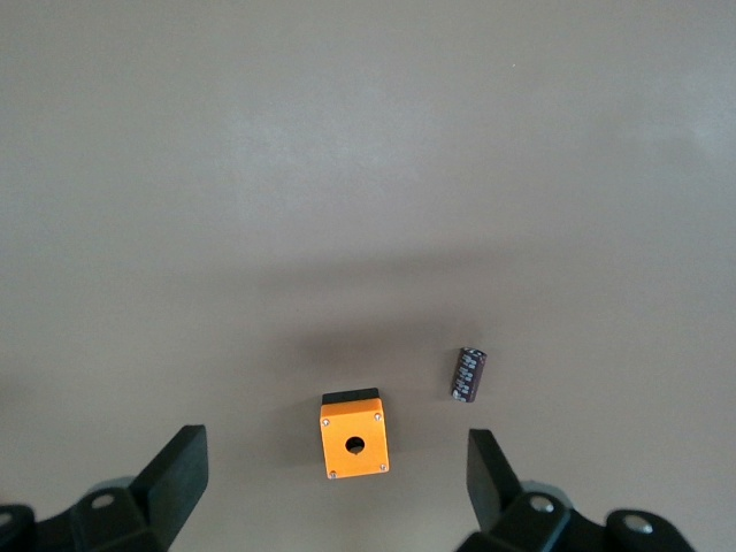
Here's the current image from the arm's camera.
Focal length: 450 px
Quick one: depth of the surface at (39,372), in mm? Say it as you would aloud.
Answer:
Five hundred twenty-nine millimetres.
Find the distance between the surface at (537,277) and the camera. Answer in mm. Say it as you would aloud.
Answer:
Five hundred fifty millimetres.
Compute the depth of the surface at (342,358) in camera coordinates. Answer in mm. Say it as you would aloud.
Answer:
Five hundred fifty-two millimetres.
depth of the surface at (92,434)
Answer in mm. Say it as you would aloud.
Answer:
Five hundred forty-seven millimetres.
Tell me how far into the scene the surface at (163,181) sits, measured from the camera. Answer in mm. Say it as you would aloud.
Answer:
Five hundred one millimetres.
